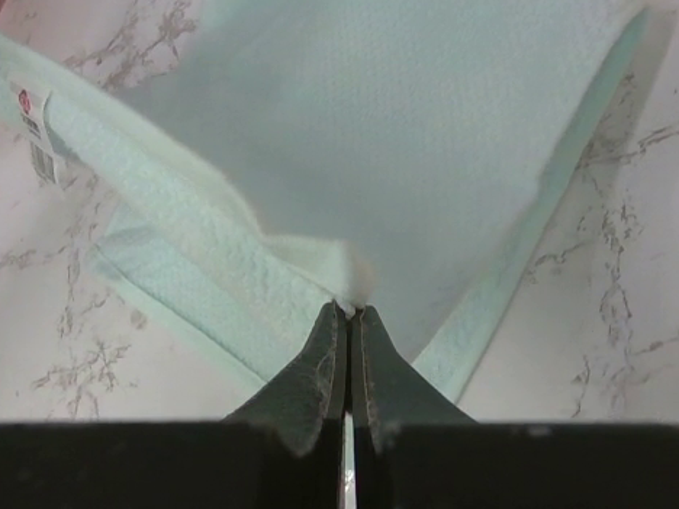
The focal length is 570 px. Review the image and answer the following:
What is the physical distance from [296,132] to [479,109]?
9.3 centimetres

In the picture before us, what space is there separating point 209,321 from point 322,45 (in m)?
0.157

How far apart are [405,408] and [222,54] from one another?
0.952 feet

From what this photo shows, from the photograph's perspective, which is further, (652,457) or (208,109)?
(208,109)

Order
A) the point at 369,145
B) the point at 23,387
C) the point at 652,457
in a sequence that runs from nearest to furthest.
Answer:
1. the point at 652,457
2. the point at 369,145
3. the point at 23,387

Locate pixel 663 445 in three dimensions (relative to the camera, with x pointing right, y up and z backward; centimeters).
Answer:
(1.9, -1.1, -3.3)

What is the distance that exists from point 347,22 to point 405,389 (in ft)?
0.793

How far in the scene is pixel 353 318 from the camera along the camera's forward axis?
13.5 cm

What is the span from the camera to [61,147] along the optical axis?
239 millimetres

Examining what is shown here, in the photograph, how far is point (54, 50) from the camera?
404 millimetres

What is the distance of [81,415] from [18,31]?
29.1 cm

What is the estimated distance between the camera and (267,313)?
6.98 inches

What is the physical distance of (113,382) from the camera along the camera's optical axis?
333mm

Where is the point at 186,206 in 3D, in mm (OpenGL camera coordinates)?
(-51, 16, -190)

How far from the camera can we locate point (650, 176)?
220 millimetres

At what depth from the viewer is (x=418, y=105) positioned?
0.261 m

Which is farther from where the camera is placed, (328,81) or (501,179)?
(328,81)

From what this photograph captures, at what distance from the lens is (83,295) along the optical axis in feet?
1.163

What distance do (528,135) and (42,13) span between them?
14.60 inches

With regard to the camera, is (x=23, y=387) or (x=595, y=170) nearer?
(x=595, y=170)

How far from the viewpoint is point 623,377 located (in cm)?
21.5

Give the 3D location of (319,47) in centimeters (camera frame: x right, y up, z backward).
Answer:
(-1.0, 10.8, -29.2)

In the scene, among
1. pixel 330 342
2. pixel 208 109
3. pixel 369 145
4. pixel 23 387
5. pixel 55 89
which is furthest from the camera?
pixel 23 387
